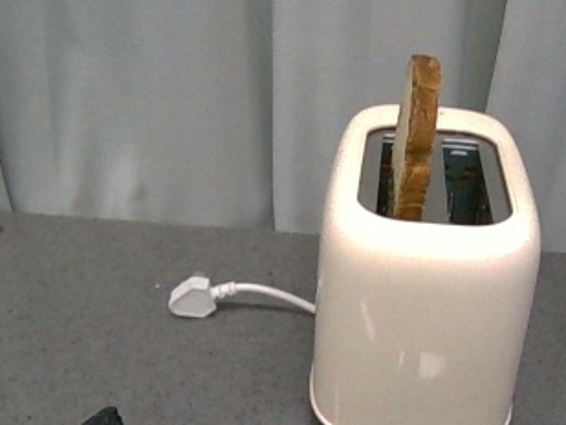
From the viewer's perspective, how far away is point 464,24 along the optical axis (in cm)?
63.5

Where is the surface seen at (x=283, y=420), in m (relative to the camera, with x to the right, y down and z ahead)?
(0.000, 0.144, 0.499)

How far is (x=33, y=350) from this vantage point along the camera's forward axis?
0.578 m

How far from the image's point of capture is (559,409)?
50.3cm

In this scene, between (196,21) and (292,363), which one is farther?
(196,21)

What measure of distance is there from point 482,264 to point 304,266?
1.001 feet

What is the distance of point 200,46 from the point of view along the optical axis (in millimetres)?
687

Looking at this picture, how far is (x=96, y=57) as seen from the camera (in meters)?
0.711

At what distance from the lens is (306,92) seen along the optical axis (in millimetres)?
680

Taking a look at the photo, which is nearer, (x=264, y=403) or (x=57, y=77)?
(x=264, y=403)

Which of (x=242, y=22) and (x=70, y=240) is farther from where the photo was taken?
(x=70, y=240)

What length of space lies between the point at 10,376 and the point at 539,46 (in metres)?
0.497

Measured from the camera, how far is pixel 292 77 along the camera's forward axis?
67.5 centimetres

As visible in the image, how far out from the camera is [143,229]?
0.753 meters

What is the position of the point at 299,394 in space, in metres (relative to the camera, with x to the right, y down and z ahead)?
(0.012, 0.132, 0.522)

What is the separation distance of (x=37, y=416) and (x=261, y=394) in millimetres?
154

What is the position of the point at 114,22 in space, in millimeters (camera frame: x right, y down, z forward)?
(-147, -166, 692)

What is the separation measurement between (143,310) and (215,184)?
0.568 feet

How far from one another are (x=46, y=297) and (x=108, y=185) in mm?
160

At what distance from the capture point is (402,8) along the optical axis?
2.082 ft

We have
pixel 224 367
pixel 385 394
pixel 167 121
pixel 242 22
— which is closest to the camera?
pixel 385 394

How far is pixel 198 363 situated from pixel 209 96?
26.8 centimetres

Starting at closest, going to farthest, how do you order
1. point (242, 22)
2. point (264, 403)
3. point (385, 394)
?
1. point (385, 394)
2. point (264, 403)
3. point (242, 22)
